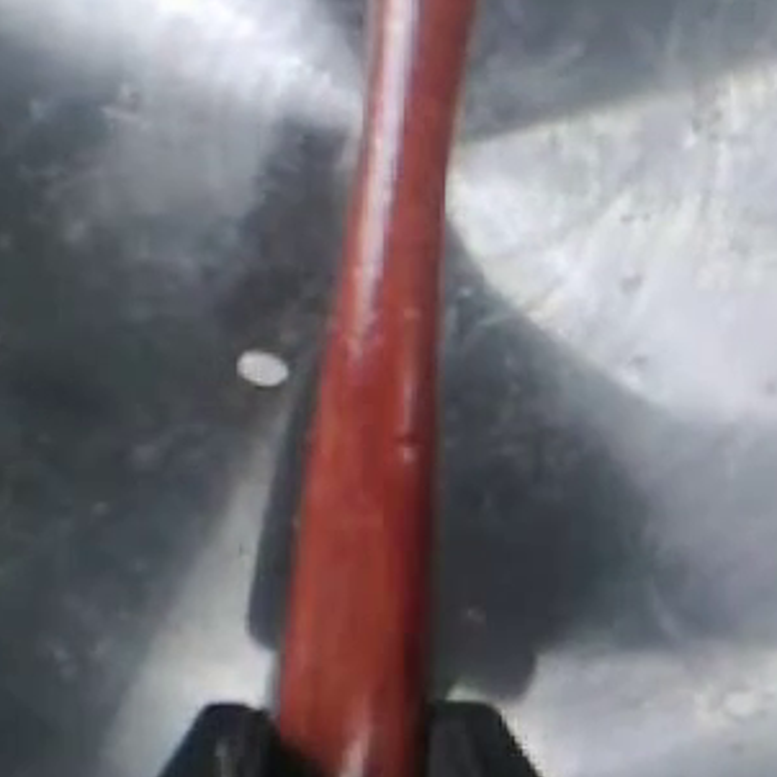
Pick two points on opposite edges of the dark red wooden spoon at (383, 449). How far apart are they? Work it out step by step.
Real size ≈ 1.1 cm
Edge pixels: (310, 443), (436, 454)
Size in pixels = √((436 - 310)² + (454 - 443)²) = 126 px
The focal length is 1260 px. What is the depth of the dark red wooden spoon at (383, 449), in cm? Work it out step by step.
Depth = focal length · real size / size in pixels = 1260 · 1.1 / 126 = 11.0 cm
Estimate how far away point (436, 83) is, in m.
0.104
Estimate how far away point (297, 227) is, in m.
0.131
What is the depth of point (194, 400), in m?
0.136
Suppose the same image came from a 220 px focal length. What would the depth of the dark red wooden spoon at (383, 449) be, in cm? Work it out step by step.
Depth = focal length · real size / size in pixels = 220 · 1.1 / 126 = 1.9 cm
